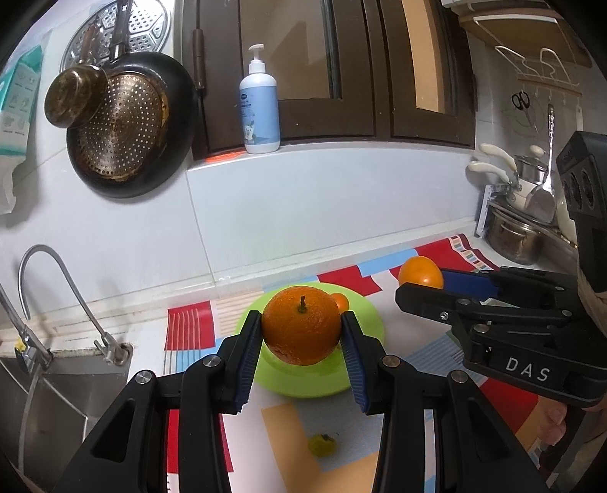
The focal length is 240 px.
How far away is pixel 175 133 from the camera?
0.25 meters

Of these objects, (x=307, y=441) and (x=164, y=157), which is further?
(x=164, y=157)

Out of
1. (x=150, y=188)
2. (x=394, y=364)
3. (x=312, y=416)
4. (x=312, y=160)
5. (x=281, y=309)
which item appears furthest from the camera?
(x=312, y=160)

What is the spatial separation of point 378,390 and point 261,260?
364mm

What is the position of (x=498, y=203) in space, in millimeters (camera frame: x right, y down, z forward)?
(532, -125, 470)

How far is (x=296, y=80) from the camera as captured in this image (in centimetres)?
36.6

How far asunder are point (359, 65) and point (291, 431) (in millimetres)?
609

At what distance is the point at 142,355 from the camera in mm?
297

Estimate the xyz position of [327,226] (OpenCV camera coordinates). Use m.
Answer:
(0.044, -0.036, 0.428)

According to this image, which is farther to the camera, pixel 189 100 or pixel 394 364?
pixel 189 100

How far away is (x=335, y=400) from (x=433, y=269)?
20.4 centimetres

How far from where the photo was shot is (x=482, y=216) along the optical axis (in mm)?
530

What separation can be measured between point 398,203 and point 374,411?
454 millimetres

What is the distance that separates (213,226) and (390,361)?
0.34m

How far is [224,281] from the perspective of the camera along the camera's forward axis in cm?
40.1

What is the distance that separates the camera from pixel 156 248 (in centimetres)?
34.0

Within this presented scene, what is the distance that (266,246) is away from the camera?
407mm

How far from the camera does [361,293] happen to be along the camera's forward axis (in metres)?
0.41

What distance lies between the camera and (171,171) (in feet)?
0.95

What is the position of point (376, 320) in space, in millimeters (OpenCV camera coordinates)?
(110, 109, 328)

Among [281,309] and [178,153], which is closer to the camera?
[281,309]

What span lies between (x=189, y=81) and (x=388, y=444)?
1.255 feet

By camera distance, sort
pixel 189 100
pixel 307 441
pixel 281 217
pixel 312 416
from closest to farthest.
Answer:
1. pixel 307 441
2. pixel 312 416
3. pixel 189 100
4. pixel 281 217
